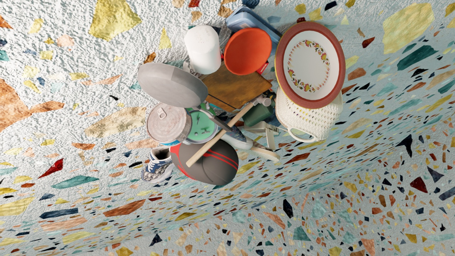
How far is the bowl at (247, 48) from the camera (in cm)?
76.9
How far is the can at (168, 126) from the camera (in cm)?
95.2
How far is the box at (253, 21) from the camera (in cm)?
80.9
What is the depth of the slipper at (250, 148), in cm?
128.9
